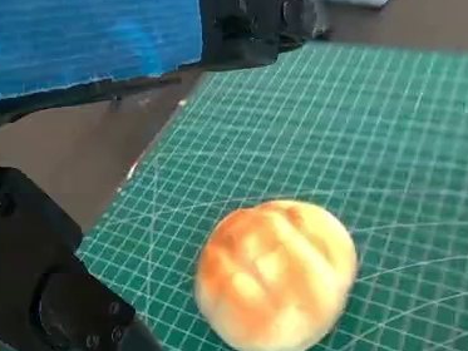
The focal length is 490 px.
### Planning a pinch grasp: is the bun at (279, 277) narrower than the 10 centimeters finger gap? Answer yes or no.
yes

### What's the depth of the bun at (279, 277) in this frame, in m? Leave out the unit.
0.210

